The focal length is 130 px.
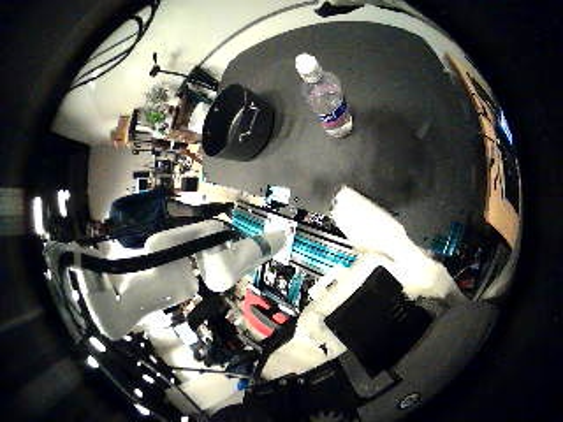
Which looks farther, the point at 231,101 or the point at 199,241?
the point at 231,101

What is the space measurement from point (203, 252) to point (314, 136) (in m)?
0.418

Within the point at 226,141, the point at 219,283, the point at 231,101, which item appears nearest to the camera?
the point at 219,283

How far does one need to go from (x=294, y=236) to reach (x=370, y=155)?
1.237 feet

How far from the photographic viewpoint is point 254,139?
0.392 metres

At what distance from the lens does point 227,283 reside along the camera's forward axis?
0.862 ft

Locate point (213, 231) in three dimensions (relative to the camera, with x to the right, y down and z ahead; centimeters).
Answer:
(-14.7, 5.1, 28.2)

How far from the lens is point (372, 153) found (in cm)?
27.3

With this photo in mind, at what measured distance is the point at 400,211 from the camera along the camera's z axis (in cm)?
24.9

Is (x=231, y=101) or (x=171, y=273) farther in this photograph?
(x=231, y=101)

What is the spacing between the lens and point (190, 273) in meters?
0.229

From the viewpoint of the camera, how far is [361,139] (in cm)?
28.3

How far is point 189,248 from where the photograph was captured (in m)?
0.216

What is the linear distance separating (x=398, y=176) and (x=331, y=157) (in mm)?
179

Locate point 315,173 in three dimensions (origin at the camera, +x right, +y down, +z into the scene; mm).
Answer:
(103, -100, 362)

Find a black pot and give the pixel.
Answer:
[238, 123]

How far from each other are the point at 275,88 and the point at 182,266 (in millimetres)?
638

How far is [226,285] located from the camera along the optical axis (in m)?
0.262
